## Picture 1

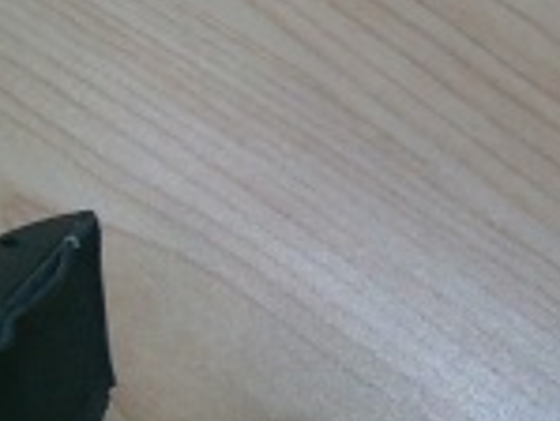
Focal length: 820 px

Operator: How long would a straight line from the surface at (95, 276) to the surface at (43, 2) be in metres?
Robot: 0.083 m
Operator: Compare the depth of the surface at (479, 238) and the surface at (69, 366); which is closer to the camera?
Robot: The surface at (69, 366)
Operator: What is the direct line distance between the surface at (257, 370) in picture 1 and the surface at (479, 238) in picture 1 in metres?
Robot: 0.039 m
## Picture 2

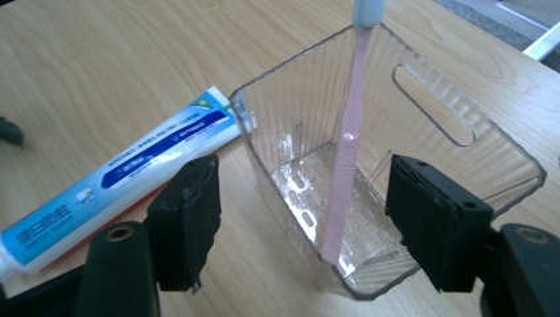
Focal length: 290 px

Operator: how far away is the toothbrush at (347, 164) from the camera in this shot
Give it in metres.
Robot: 0.162 m
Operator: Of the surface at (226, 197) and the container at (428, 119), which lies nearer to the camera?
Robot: The container at (428, 119)
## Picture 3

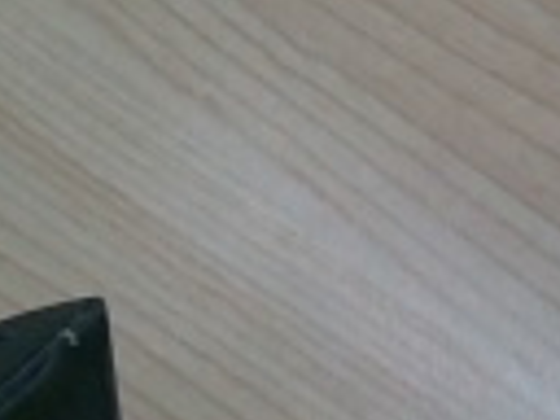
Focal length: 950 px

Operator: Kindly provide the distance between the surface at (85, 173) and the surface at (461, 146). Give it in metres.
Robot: 0.064 m
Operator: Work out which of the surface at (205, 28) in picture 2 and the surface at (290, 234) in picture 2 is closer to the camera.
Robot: The surface at (290, 234) in picture 2
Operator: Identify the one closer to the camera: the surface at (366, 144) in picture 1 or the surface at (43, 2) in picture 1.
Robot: The surface at (366, 144) in picture 1
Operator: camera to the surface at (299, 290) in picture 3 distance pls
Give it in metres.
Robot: 0.149 m
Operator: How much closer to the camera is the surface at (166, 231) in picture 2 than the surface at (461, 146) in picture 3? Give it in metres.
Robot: 0.089 m
